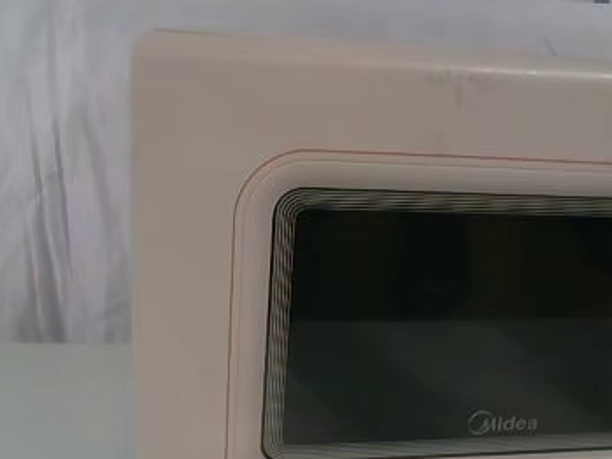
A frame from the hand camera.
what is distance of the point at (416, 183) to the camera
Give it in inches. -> 10.7 in, roughly.
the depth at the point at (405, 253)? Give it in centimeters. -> Roughly 28.6 cm from the viewpoint.
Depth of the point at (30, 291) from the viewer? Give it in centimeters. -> 64.1 cm or so.
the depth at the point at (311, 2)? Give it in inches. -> 23.9 in from the camera.
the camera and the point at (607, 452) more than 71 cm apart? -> No
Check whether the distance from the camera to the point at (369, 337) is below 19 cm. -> No
